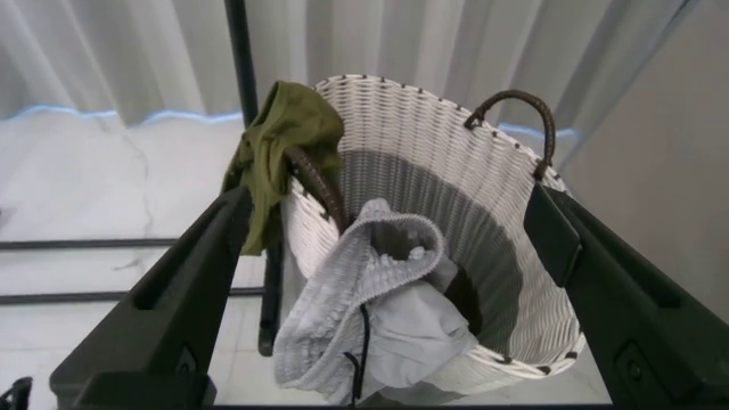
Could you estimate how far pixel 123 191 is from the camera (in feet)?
3.233

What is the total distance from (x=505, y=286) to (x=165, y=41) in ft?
3.743

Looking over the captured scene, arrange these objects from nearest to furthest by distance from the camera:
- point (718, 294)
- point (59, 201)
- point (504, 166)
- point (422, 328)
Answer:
point (422, 328) < point (504, 166) < point (718, 294) < point (59, 201)

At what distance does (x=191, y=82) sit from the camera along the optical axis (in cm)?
116.5

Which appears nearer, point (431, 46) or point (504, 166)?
point (504, 166)

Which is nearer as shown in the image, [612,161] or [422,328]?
[422,328]

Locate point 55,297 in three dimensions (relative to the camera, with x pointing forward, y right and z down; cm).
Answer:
(76.0, -64.1, 19.4)

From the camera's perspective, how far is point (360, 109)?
0.637m

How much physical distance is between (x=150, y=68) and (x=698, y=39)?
1456mm

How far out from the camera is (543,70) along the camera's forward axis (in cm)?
114.0

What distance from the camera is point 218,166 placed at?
42.37 inches

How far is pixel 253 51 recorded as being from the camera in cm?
104.1

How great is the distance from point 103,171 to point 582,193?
54.81 inches

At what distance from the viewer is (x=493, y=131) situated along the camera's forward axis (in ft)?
1.712

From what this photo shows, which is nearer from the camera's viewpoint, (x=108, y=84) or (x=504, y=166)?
(x=504, y=166)

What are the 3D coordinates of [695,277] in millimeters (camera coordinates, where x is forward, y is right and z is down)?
(777, 716, 155)

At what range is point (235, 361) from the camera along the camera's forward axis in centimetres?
71.5

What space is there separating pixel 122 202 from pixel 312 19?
70.1 cm

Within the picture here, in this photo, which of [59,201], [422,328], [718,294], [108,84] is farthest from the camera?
[108,84]

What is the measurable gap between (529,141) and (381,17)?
671 mm

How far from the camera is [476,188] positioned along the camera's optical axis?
1.920 ft

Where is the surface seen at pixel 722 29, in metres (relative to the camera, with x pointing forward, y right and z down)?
(0.771, 0.765, -0.373)

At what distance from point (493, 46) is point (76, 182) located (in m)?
1.231
